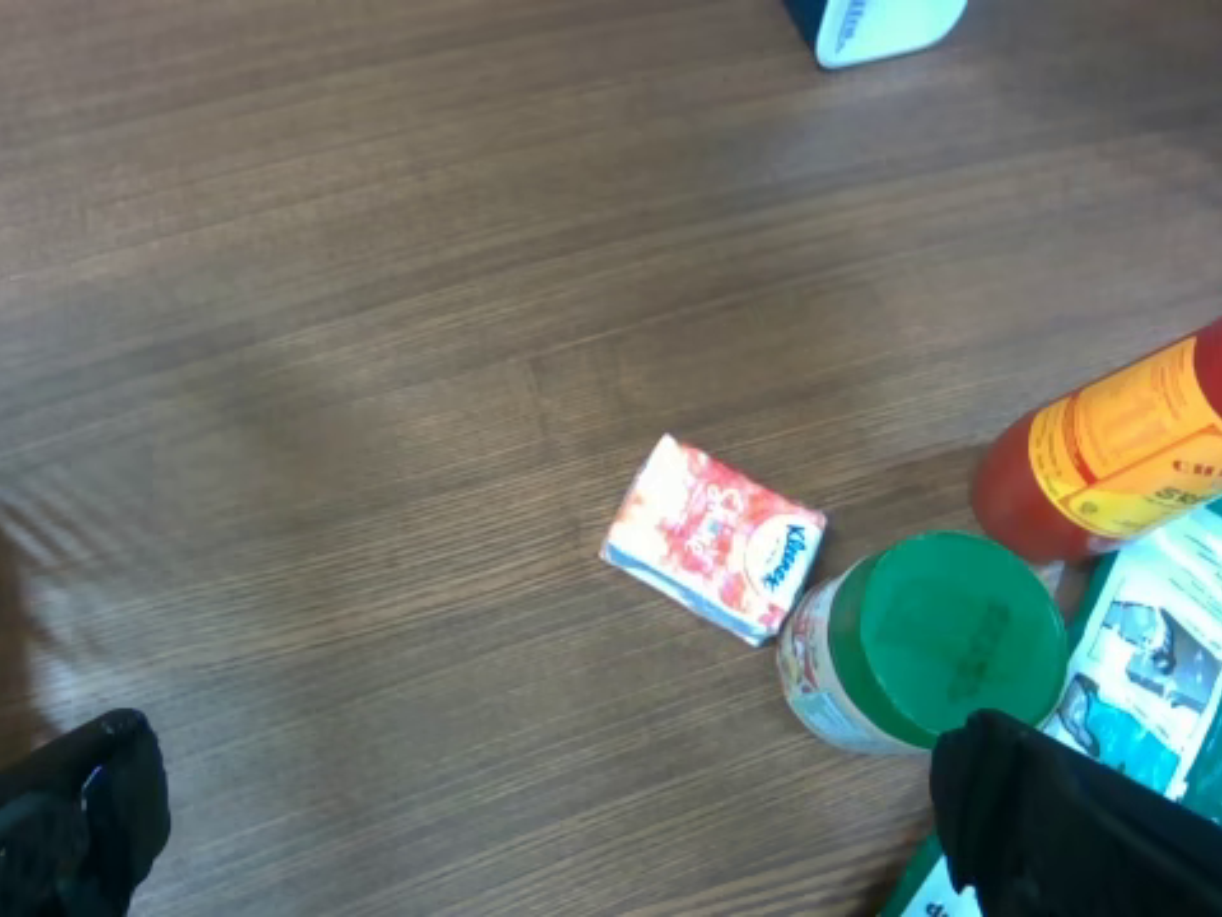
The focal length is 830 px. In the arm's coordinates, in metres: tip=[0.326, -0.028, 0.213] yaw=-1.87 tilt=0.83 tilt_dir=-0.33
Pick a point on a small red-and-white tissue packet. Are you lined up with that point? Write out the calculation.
Small red-and-white tissue packet: at (709, 536)
Going straight down, the gripper lands at: (530, 774)
Gap right in the picture ~ 0.066 m
Gap up in the picture ~ 0.086 m
Picture right, in the arm's axes = (cos(yaw), sin(yaw)) = (cos(-1.87), sin(-1.87)) = (-0.295, -0.956)
Picture up, in the arm's axes = (-sin(yaw), cos(yaw)) = (0.956, -0.295)
Move = gap right * picture right + gap up * picture up = 0.066 * (-0.295, -0.956) + 0.086 * (0.956, -0.295) = (0.063, -0.088) m
New position = tip + move = (0.326, -0.028) + (0.063, -0.088) = (0.389, -0.116) m
Length of the move = sqrt(0.063**2 + (-0.088)**2) = 0.108 m
Lined up (within 0.02 m)? 0.108 >= 0.02, so no
